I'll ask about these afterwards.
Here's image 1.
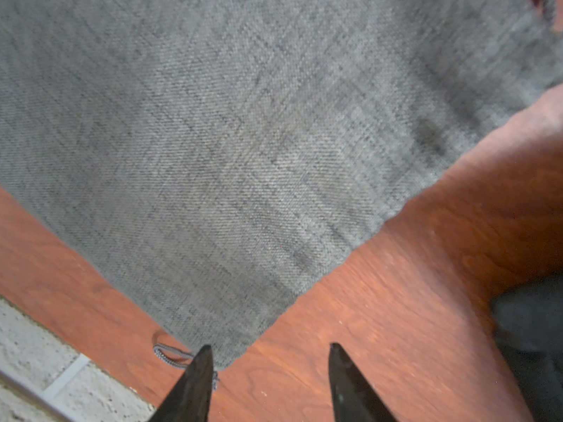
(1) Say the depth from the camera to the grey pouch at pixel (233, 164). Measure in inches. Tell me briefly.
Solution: I'd say 4.0 inches.
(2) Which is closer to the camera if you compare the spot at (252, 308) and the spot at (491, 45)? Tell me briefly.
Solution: The spot at (491, 45), it seems.
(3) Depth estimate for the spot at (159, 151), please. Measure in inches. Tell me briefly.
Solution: Depth: 4.2 inches.
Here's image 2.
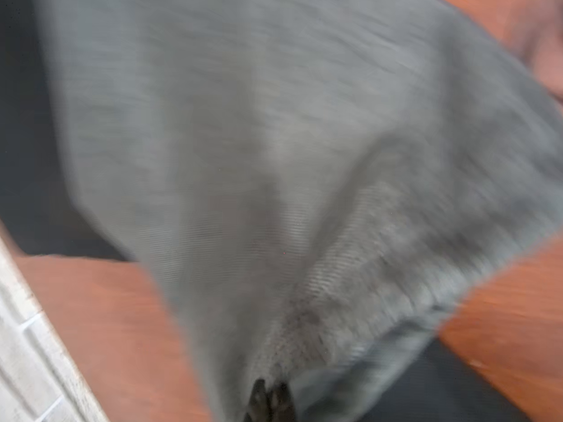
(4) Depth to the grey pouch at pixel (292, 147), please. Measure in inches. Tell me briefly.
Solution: Maybe 5.8 inches.
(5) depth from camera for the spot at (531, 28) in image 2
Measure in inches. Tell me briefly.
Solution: The depth is 4.4 inches.
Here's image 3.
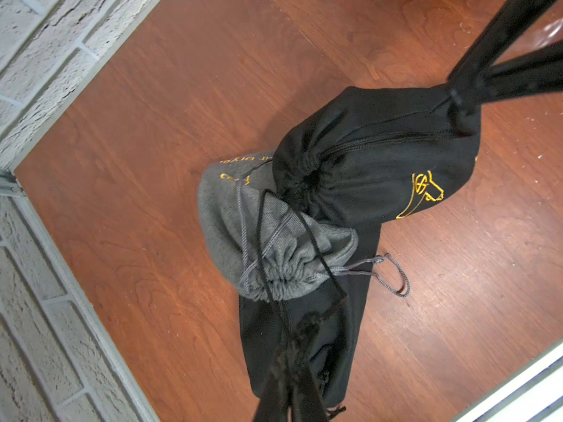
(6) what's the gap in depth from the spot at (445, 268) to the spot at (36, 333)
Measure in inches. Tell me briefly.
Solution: By about 3.2 inches.
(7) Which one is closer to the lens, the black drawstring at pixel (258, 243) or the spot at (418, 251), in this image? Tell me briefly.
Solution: The black drawstring at pixel (258, 243) sits closer.
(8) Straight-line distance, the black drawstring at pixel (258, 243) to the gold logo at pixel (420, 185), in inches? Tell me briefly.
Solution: Just about 6.3 inches.
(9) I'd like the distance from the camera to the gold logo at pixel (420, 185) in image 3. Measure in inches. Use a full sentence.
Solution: The gold logo at pixel (420, 185) in image 3 sits about 8.7 inches away.
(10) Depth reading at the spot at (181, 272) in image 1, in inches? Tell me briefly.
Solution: It's about 4.9 inches away.
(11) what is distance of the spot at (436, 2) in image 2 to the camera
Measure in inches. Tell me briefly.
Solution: Close to 4.6 inches.
